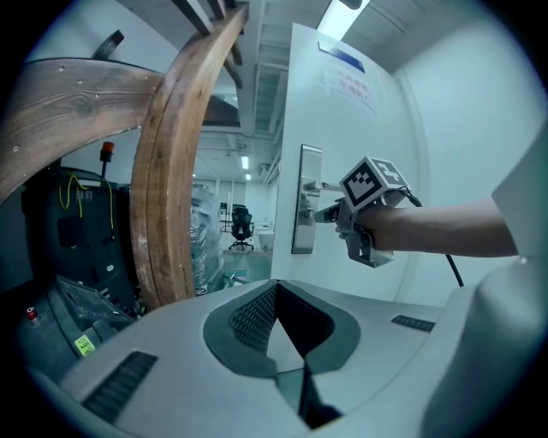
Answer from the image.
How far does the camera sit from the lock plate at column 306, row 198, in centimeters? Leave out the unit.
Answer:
36
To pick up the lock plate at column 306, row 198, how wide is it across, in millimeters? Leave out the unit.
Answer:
66
